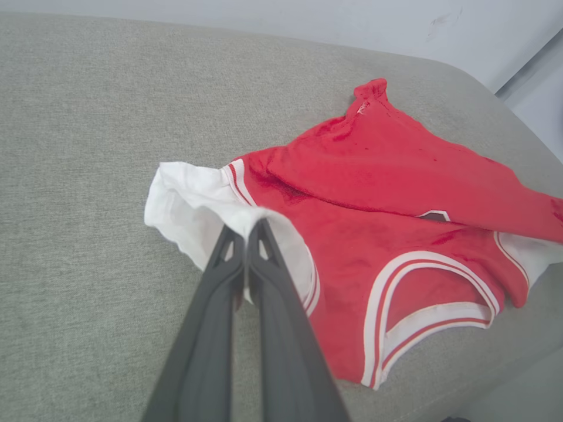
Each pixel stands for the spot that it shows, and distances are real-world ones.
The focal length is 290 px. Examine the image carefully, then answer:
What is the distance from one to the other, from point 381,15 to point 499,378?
73.2 centimetres

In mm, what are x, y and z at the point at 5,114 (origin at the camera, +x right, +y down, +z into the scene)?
(-226, -79, 206)

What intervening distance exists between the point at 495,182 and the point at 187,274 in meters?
0.343

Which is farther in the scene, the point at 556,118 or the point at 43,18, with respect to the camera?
the point at 556,118

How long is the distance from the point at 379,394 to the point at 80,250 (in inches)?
9.13

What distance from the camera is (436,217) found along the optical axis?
28.7 centimetres

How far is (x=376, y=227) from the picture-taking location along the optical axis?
0.864 feet

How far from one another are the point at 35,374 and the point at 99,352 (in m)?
0.034

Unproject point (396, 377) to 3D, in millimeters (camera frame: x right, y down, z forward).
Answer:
(86, 125, 221)

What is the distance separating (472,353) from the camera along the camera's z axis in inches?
10.11

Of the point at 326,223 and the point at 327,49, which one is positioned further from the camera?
the point at 327,49

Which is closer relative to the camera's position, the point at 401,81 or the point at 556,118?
the point at 401,81

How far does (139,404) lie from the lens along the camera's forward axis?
6.21 inches

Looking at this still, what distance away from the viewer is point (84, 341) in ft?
0.519

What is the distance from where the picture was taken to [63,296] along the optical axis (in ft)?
0.535

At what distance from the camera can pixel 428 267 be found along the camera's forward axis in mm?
266

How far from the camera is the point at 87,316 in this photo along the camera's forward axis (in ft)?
0.537

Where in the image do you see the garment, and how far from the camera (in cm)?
[411,193], 28.8 cm
